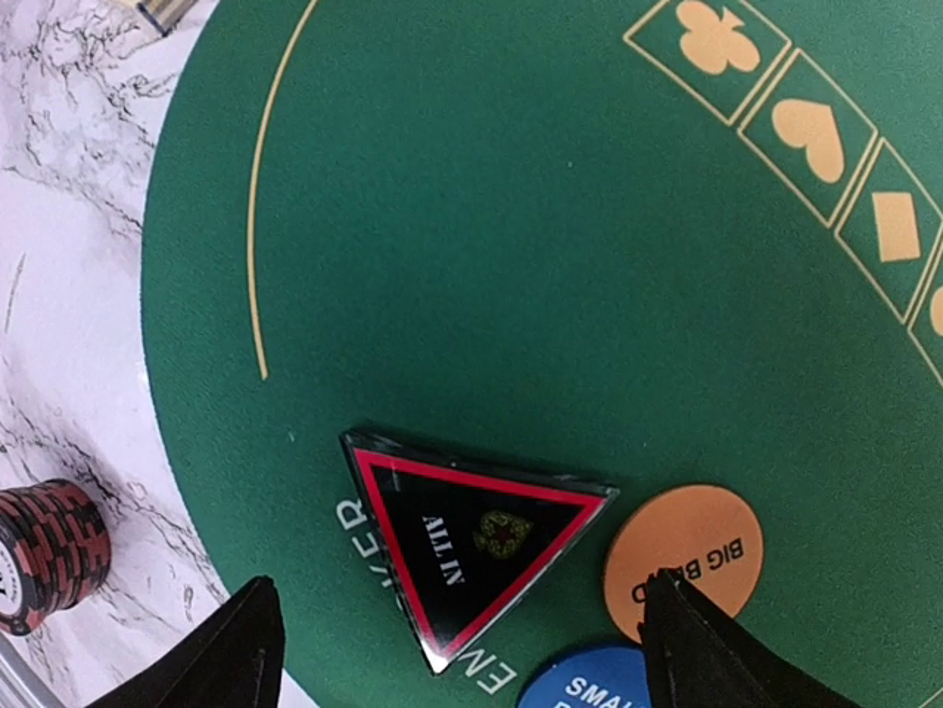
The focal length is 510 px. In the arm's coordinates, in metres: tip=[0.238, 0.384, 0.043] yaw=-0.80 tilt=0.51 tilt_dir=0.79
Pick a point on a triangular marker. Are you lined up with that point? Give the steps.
Triangular marker: at (469, 530)
Going straight down, the gripper lands at: (464, 569)
Error right in the image ≈ 0.001 m
Error up in the image ≈ 0.010 m
Image right, in the arm's axes = (cos(yaw), sin(yaw)) = (cos(-0.80), sin(-0.80)) = (0.697, -0.717)
Image up, in the arm's axes = (-sin(yaw), cos(yaw)) = (0.717, 0.697)
Move = error right · image right + error up · image up = 0.001 · (0.697, -0.717) + 0.010 · (0.717, 0.697) = (0.008, 0.006) m
Goal = tip + move = (0.238, 0.384) + (0.008, 0.006) = (0.246, 0.390) m
Length of the move = √(0.008² + 0.006²) = 0.010 m
Lined up (within 0.02 m)? 0.010 < 0.02, so yes
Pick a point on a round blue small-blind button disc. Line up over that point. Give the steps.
Round blue small-blind button disc: at (604, 677)
Going straight down, the gripper lands at: (464, 569)
Error right in the image ≈ 0.039 m
Error up in the image ≈ -0.040 m
Image right, in the arm's axes = (cos(yaw), sin(yaw)) = (cos(-0.80), sin(-0.80)) = (0.697, -0.717)
Image up, in the arm's axes = (-sin(yaw), cos(yaw)) = (0.717, 0.697)
Move = error right · image right + error up · image up = 0.039 · (0.697, -0.717) + (-0.040) · (0.717, 0.697) = (-0.001, -0.056) m
Goal = tip + move = (0.238, 0.384) + (-0.001, -0.056) = (0.237, 0.328) m
Length of the move = √((-0.001)² + (-0.056)²) = 0.056 m
Lined up already (within 0.02 m)? 0.056 ≥ 0.02, so no
